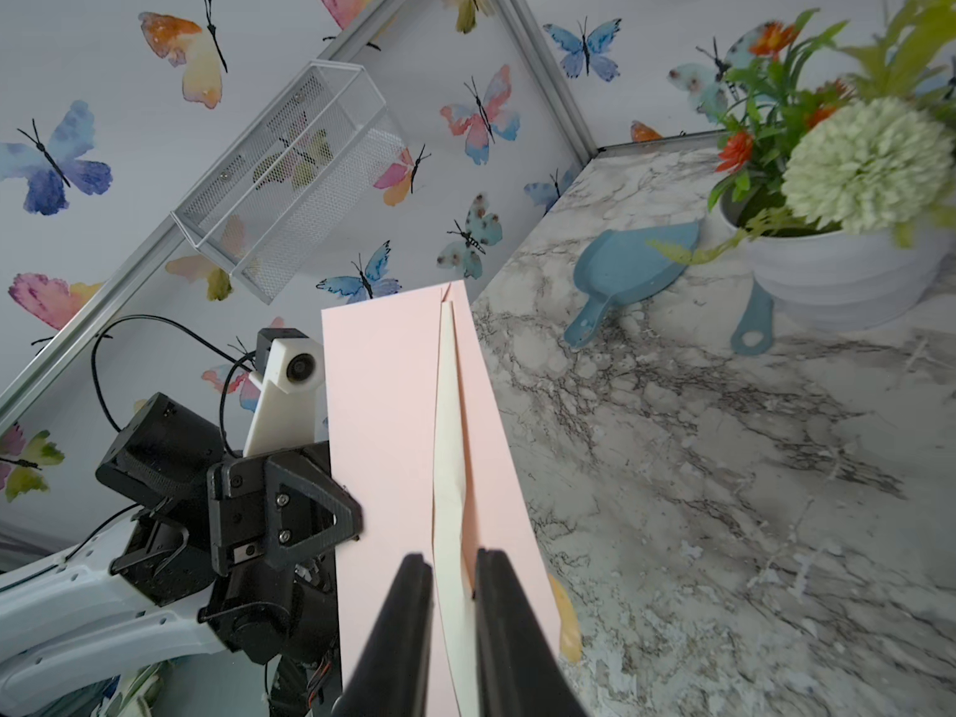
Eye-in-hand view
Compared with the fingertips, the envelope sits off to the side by 3.3 centimetres to the left.
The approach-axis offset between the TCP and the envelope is 14.1 centimetres.
